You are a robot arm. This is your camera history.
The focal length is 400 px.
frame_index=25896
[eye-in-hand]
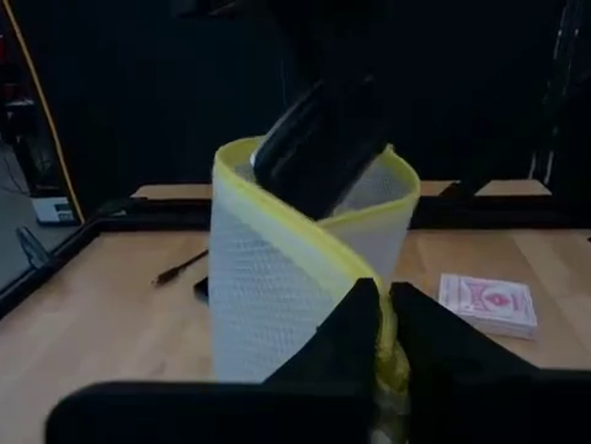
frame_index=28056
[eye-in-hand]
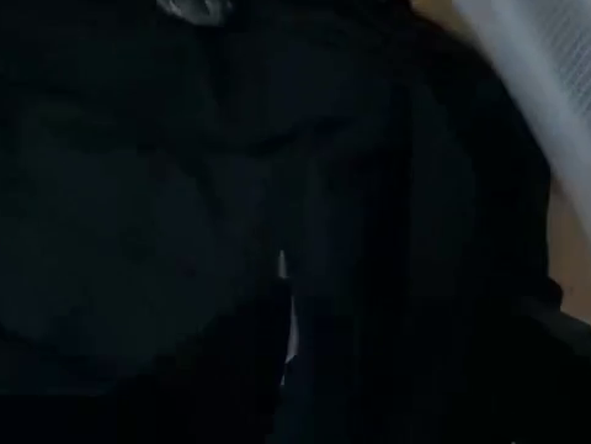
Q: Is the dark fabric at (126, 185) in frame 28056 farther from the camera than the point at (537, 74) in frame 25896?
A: no
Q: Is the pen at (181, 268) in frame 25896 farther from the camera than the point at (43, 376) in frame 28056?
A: yes
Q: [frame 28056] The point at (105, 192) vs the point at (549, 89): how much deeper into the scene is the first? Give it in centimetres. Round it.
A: 9 cm
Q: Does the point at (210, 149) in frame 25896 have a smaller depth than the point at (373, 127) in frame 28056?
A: no
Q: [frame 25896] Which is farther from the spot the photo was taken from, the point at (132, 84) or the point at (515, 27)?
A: the point at (132, 84)
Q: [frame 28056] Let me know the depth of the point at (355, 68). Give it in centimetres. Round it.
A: 21 cm
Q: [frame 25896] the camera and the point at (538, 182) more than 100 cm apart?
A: no
